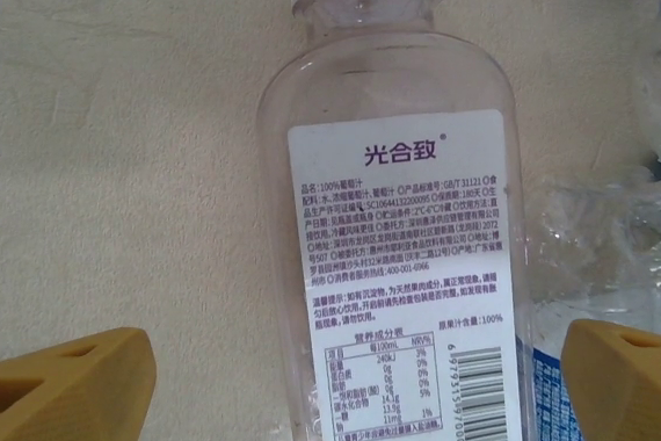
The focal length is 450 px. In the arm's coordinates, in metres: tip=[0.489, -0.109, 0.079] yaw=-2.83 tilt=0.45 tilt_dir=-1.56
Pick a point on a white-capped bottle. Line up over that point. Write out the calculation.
White-capped bottle: pixel (390, 228)
Where the gripper would land: (344, 316)
Offset right in the image ≈ 0.011 m
Offset up in the image ≈ 0.022 m
Image right, in the arm's axes = (cos(yaw), sin(yaw)) = (cos(-2.83), sin(-2.83)) = (-0.952, -0.307)
Image up, in the arm's axes = (-sin(yaw), cos(yaw)) = (0.307, -0.952)
Move = offset right * image right + offset up * image up = 0.011 * (-0.952, -0.307) + 0.022 * (0.307, -0.952) = (-0.004, -0.024) m
Target = tip + move = (0.489, -0.109) + (-0.004, -0.024) = (0.485, -0.133) m
Distance to move = sqrt((-0.004)^2 + (-0.024)^2) = 0.024 m
Lined up before moving (within 0.02 m)? 0.024 >= 0.02, so no
